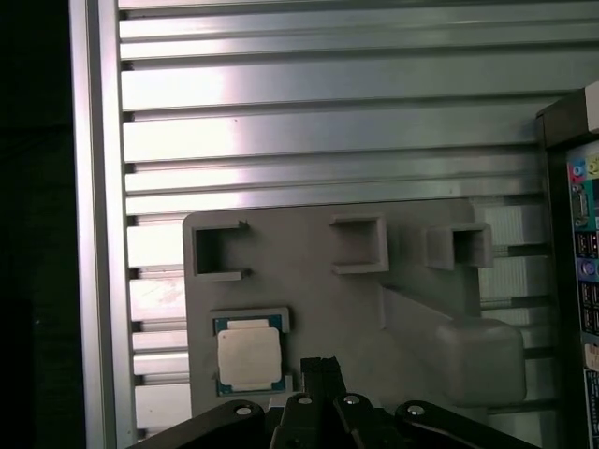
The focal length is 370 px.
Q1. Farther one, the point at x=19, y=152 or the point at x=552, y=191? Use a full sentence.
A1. Between the point at x=19, y=152 and the point at x=552, y=191, the object deeper in the scene is the point at x=19, y=152.

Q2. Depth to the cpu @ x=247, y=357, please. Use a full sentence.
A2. Measured from the camera, the cpu @ x=247, y=357 is 0.256m away.

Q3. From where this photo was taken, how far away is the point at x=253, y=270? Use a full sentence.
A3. The range from the camera to the point at x=253, y=270 is 0.274m.

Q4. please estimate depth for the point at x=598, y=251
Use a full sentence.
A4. Seen from the camera, the point at x=598, y=251 lies at a depth of 0.247m.

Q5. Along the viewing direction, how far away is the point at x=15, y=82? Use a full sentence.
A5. The camera is separated from the point at x=15, y=82 by 1.112m.

